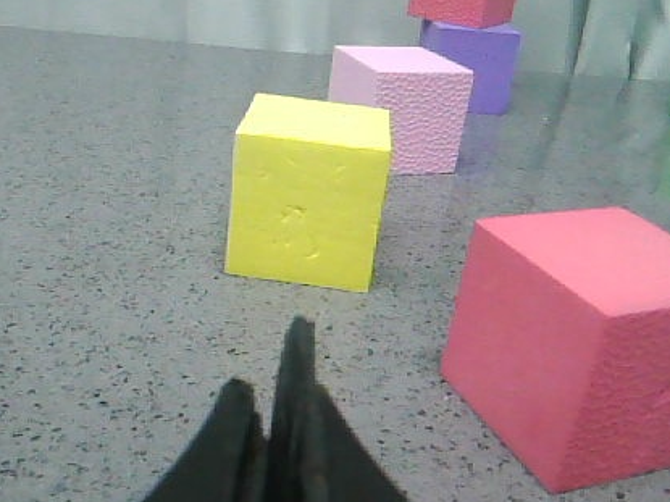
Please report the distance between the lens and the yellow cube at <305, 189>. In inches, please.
12.1 inches
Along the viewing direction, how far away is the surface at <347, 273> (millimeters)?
322 millimeters
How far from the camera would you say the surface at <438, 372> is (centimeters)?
28.0 centimeters
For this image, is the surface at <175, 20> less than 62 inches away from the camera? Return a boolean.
true
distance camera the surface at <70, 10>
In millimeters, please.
704 millimeters
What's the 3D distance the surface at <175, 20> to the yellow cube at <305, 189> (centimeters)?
47.1 centimeters
